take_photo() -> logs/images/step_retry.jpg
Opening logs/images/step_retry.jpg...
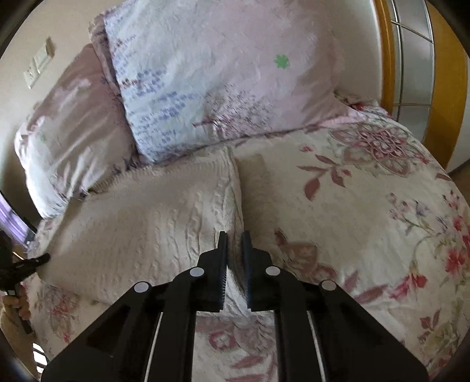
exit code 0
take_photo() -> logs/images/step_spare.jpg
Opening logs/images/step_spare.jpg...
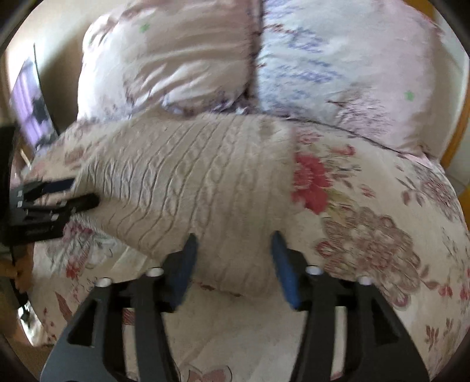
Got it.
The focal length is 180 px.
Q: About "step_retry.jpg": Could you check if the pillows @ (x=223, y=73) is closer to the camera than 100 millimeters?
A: No
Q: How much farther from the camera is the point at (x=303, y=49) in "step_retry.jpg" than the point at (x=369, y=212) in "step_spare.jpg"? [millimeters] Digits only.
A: 27
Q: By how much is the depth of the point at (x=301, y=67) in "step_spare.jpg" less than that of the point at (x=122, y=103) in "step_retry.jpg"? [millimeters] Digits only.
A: 50
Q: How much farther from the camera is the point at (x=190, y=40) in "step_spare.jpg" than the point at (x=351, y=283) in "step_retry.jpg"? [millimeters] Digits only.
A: 112
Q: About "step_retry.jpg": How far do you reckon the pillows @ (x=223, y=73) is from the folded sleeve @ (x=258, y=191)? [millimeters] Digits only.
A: 180
